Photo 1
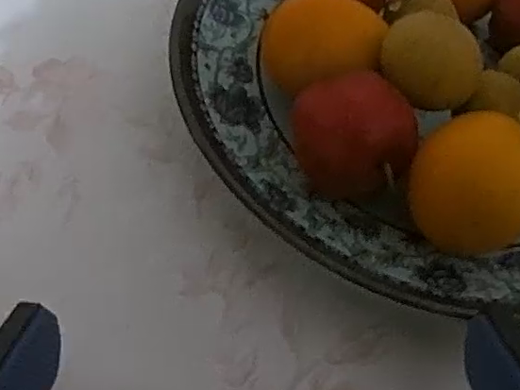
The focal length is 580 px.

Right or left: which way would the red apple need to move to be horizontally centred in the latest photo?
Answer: left
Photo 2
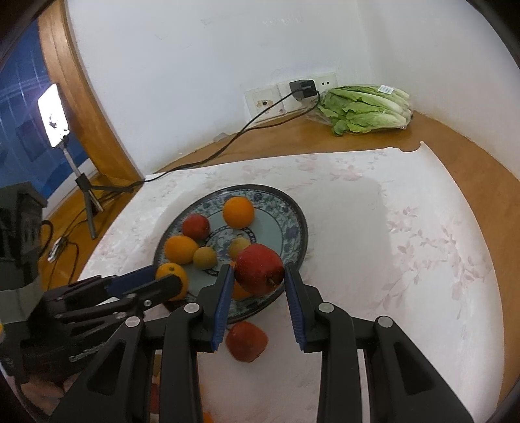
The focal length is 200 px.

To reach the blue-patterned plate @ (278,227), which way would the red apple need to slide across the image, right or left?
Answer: right
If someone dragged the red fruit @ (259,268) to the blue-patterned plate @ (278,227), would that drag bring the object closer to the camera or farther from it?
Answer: farther
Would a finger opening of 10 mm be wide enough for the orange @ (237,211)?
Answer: no
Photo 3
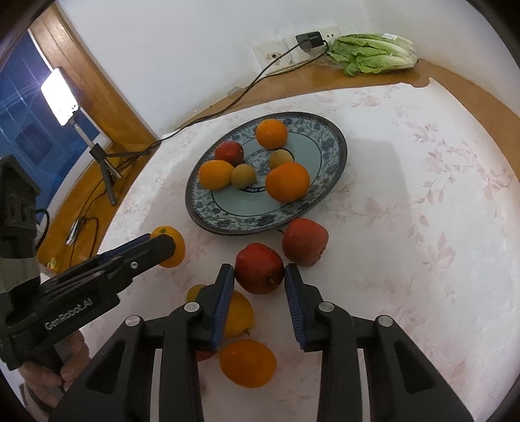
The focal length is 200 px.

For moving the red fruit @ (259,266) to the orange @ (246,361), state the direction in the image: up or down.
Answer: down
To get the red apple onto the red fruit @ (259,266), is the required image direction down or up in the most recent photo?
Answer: down
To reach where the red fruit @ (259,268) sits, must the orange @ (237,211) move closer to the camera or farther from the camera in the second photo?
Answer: closer
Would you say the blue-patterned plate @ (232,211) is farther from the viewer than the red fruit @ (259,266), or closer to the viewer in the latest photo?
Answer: farther
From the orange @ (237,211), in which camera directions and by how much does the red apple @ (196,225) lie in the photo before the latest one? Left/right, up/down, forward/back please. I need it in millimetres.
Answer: 48 mm left, 16 mm down, 5 mm forward
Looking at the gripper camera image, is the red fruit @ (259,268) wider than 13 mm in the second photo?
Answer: yes
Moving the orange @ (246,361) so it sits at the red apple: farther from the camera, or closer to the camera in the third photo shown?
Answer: farther
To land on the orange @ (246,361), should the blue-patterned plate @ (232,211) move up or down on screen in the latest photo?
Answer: down
